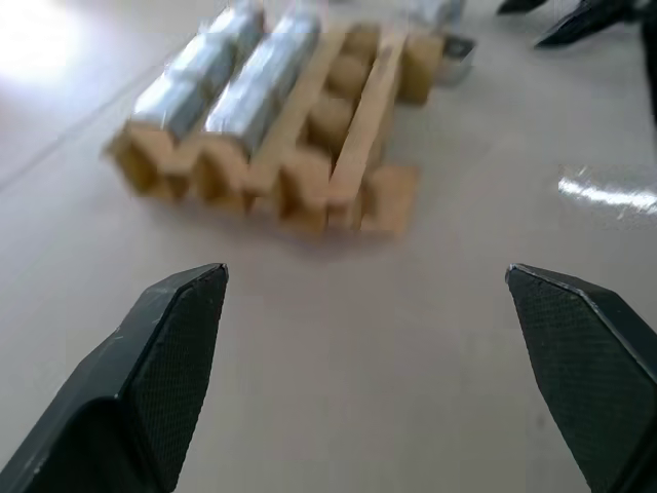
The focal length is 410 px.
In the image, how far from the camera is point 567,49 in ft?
1.160

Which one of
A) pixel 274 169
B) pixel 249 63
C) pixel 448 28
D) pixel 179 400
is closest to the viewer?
pixel 179 400

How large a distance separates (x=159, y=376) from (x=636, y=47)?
46.1 centimetres

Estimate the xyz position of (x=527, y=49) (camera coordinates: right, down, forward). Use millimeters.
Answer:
(174, -176, 353)

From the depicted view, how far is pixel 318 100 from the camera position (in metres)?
0.240

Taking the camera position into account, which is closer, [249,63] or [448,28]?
[249,63]

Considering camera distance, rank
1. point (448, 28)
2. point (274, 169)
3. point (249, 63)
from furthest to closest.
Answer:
point (448, 28) → point (249, 63) → point (274, 169)

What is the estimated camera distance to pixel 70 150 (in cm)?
24.5

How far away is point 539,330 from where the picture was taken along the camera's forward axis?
8.7 cm

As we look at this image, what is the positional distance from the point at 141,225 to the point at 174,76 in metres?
0.098

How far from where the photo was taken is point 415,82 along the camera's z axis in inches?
11.75

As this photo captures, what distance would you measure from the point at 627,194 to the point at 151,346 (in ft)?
0.944

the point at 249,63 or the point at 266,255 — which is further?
the point at 249,63

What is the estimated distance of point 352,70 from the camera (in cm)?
26.6

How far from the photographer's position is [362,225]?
0.225 meters

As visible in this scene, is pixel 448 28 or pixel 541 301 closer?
pixel 541 301

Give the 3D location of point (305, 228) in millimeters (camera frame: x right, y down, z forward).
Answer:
(-13, -11, 222)

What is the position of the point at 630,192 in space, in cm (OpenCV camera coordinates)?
(18.9, -3.5, 25.0)

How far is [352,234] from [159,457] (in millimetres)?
168

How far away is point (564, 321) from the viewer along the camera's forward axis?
0.078 m

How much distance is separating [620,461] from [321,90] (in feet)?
0.798

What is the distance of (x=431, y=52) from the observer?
0.932 ft
